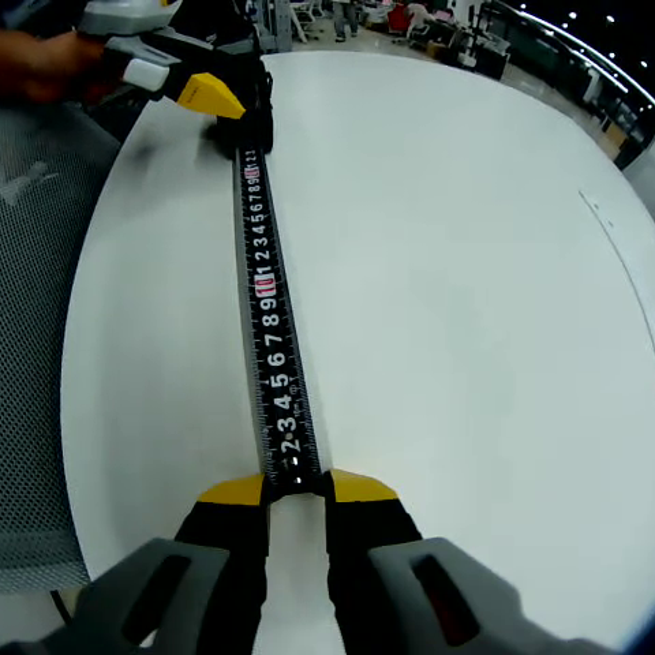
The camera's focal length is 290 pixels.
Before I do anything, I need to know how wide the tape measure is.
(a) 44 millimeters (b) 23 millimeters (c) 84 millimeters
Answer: b
